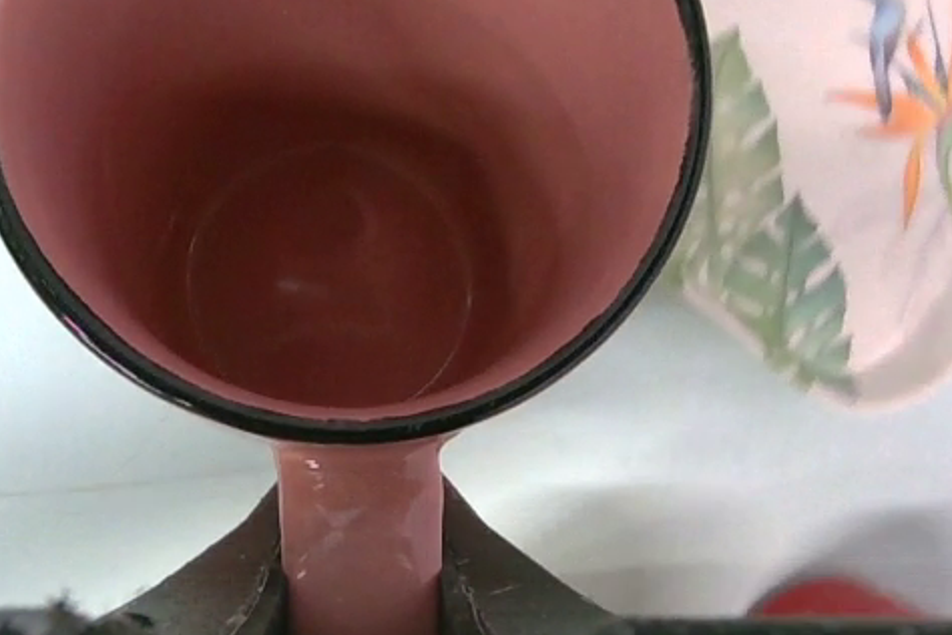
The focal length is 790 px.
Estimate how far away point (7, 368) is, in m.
0.244
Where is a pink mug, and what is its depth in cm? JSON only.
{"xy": [342, 167], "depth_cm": 15.9}
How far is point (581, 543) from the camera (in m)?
0.290
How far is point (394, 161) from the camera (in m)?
0.158
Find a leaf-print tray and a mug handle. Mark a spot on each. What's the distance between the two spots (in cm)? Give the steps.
Leaf-print tray: at (840, 244), depth ≈ 27.7 cm
Mug handle: at (358, 503), depth ≈ 9.8 cm
Offset in the image plane ≈ 18.1 cm
Depth offset = 27.7 - 9.8 = 17.9 cm
Total distance = √(offset in the image plane² + depth offset²) = √(18.1² + 17.9²) = 25.5 cm
